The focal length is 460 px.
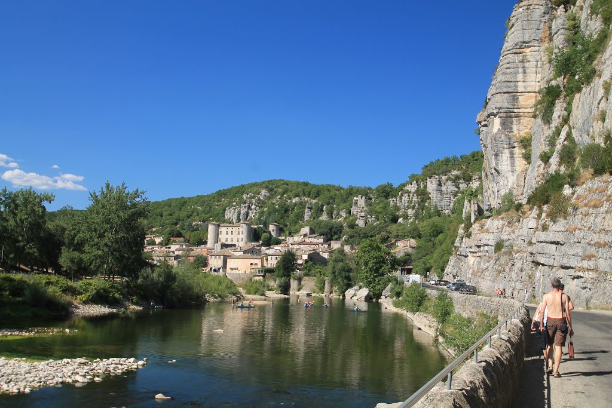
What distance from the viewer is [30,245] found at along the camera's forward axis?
1770 inches

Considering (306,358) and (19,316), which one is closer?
(306,358)

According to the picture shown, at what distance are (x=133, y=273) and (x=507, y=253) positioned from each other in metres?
35.8

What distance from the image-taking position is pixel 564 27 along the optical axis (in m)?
36.6

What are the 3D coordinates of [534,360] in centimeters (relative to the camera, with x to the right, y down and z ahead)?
(496, 340, 991)

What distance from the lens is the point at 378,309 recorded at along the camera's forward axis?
174 feet

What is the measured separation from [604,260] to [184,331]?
2566 centimetres

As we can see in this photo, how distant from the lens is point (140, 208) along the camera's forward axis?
47.2 meters

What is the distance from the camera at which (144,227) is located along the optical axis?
4916 cm

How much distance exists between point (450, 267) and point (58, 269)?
43.9m

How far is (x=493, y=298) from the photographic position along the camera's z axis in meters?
24.1

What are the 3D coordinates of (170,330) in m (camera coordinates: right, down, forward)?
(-9.65, 8.99, 32.44)

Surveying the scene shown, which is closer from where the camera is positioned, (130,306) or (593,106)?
(593,106)

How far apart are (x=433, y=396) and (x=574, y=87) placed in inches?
1265

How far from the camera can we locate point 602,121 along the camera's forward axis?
24.2 metres

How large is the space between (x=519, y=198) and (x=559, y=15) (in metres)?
15.9

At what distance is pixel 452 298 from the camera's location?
107 ft

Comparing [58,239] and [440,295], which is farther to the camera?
[58,239]

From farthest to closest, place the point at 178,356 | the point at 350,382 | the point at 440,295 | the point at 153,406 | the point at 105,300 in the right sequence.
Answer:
the point at 105,300
the point at 440,295
the point at 178,356
the point at 350,382
the point at 153,406

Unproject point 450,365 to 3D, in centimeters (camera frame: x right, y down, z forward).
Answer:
(153, 171, 483)

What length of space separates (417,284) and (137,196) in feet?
101

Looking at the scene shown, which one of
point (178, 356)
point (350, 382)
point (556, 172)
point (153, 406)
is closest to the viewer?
point (153, 406)

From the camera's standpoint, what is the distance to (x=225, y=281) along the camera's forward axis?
6662 cm
